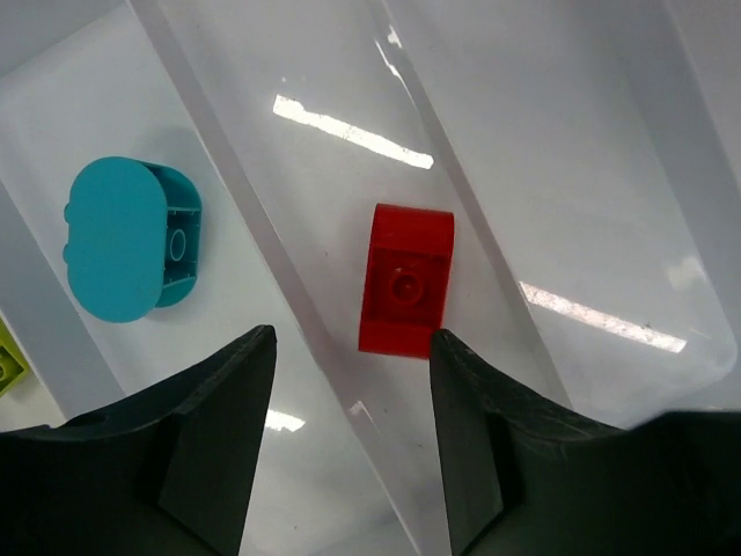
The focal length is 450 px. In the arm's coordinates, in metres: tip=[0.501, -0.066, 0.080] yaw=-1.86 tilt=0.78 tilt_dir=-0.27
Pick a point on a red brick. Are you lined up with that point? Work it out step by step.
Red brick: pixel (405, 280)
Going straight down, the gripper lands at: (355, 312)
Gap right in the picture ≈ 0.020 m
Gap up in the picture ≈ 0.015 m
Picture right, in the arm's axes = (cos(yaw), sin(yaw)) = (cos(-1.86), sin(-1.86)) = (-0.285, -0.958)
Picture up, in the arm's axes = (-sin(yaw), cos(yaw)) = (0.958, -0.285)
Move = gap right × picture right + gap up × picture up = 0.020 × (-0.285, -0.958) + 0.015 × (0.958, -0.285) = (0.009, -0.023) m
Goal = tip + move = (0.501, -0.066) + (0.009, -0.023) = (0.510, -0.089) m
Distance to move = √(0.009² + (-0.023)²) = 0.025 m
Lined up (within 0.02 m)? 0.025 ≥ 0.02, so no
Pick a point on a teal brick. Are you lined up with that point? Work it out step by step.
Teal brick: pixel (125, 238)
Going straight down, the gripper lands at: (355, 312)
Gap right in the picture ≈ -0.086 m
Gap up in the picture ≈ 0.032 m
Picture right, in the arm's axes = (cos(yaw), sin(yaw)) = (cos(-1.86), sin(-1.86)) = (-0.285, -0.958)
Picture up, in the arm's axes = (-sin(yaw), cos(yaw)) = (0.958, -0.285)
Move = gap right × picture right + gap up × picture up = -0.086 × (-0.285, -0.958) + 0.032 × (0.958, -0.285) = (0.055, 0.073) m
Goal = tip + move = (0.501, -0.066) + (0.055, 0.073) = (0.556, 0.007) m
Distance to move = √(0.055² + 0.073²) = 0.091 m
Lined up (within 0.02 m)? 0.091 ≥ 0.02, so no
